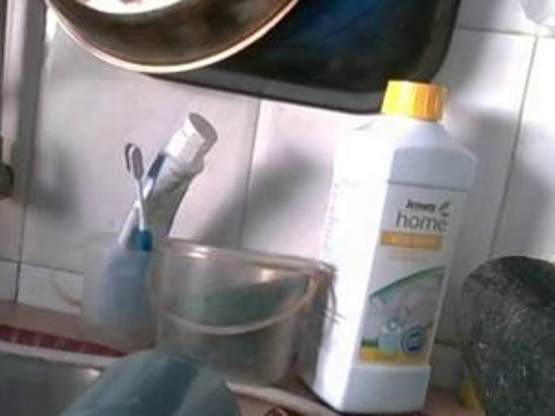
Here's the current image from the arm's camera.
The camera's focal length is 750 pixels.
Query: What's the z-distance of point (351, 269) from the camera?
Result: Around 511 mm.
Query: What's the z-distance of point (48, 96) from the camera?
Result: Around 608 mm.
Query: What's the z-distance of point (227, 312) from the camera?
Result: Around 497 mm.
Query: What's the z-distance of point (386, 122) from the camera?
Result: Around 515 mm.
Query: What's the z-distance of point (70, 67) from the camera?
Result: Around 604 mm.
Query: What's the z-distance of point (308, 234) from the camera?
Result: Around 604 mm.
